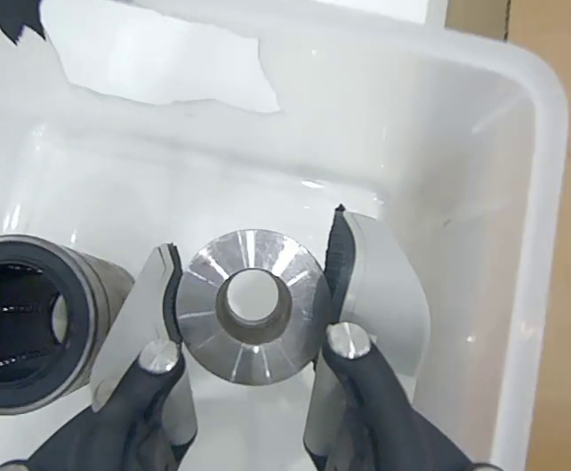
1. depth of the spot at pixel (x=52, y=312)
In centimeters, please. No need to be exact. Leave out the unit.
16
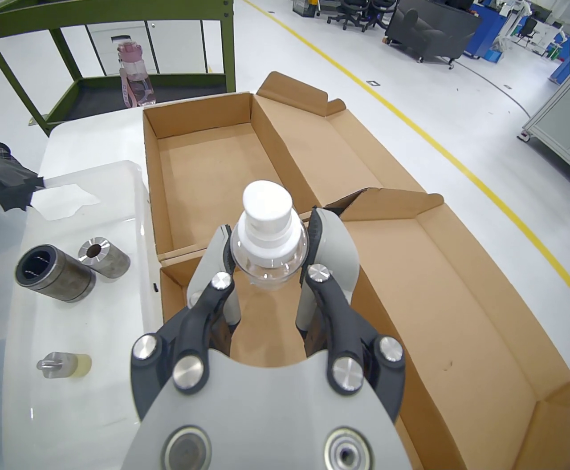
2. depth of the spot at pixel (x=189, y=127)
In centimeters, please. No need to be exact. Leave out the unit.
43
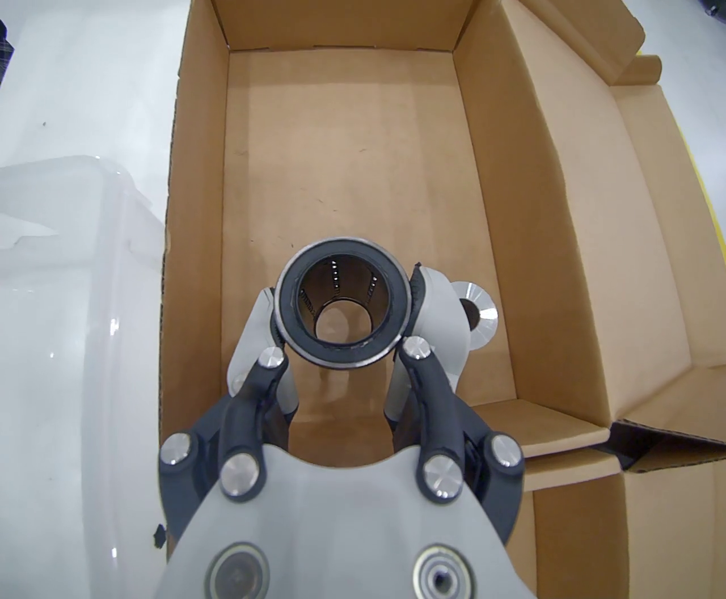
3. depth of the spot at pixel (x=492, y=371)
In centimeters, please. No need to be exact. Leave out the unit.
19
